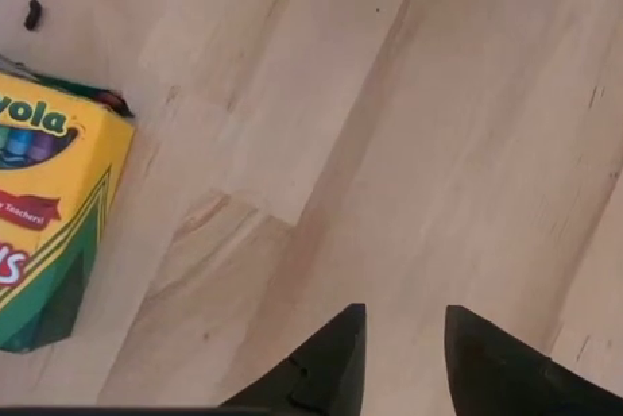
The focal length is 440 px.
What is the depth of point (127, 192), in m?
0.19
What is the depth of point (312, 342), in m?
0.08
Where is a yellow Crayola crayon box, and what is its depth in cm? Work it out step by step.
Location: (35, 139)
Endpoints: (39, 74), (39, 345)
Size in pixels = 345 - 74 = 271 px
True size: about 10.1 cm
Depth = focal length * true size / size in pixels = 440 * 10.1 / 271 = 16.4 cm
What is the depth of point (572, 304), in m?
0.23
